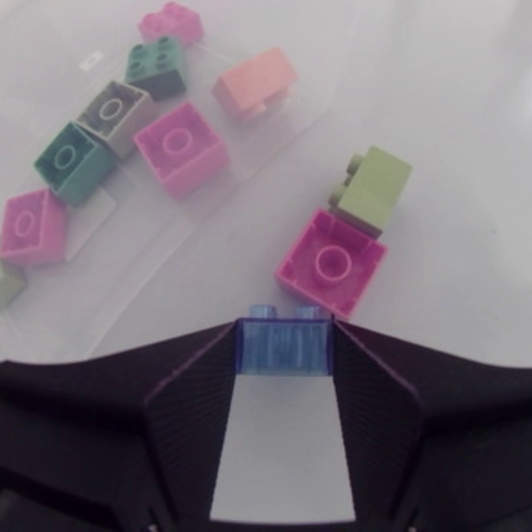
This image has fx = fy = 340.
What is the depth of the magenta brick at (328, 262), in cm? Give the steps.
Real size ≈ 3.2 cm
Opposite edges: (295, 242), (367, 286)
Size in pixels = √((367 − 295)² + (286 − 242)²) = 84 px
Depth = focal length × real size ÷ size in pixels = 340 × 3.2 ÷ 84 = 13.0 cm
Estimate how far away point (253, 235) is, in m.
0.147
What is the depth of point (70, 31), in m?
0.207
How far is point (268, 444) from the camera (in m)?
0.121
